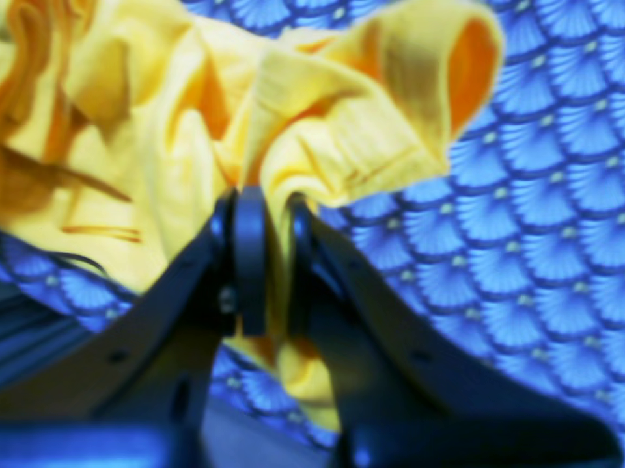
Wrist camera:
the surface at (585, 225) to the surface at (14, 179) straight line (inches)	11.2
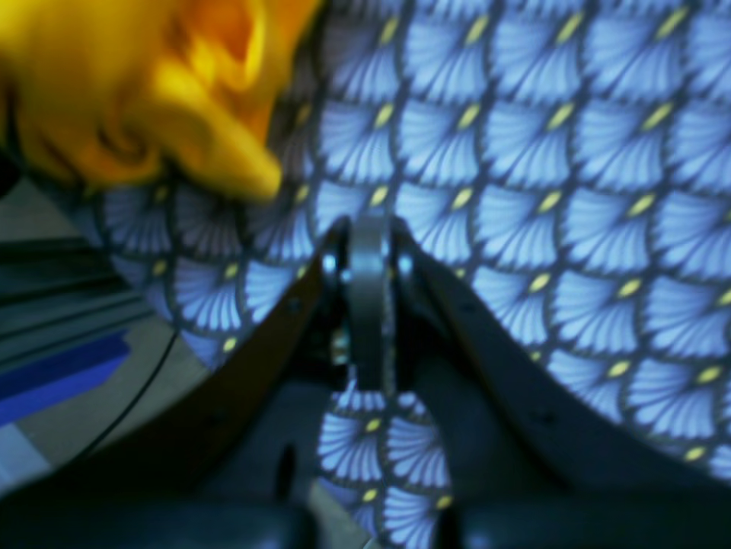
the surface at (253, 242) to the surface at (716, 316) straight line (inches)	6.2
